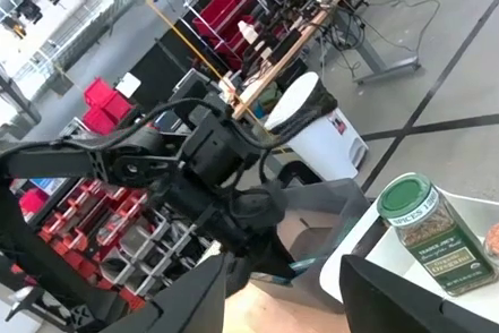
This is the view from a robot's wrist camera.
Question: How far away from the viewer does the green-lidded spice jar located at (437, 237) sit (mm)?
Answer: Approx. 276 millimetres

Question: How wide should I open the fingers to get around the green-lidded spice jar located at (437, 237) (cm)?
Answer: Approx. 4.5 centimetres

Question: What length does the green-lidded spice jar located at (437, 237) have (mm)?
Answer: Approx. 112 millimetres

